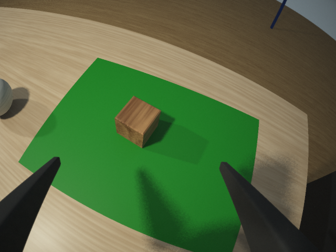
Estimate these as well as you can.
Are my fingertips within 170 mm of the block? Answer yes or no.

yes

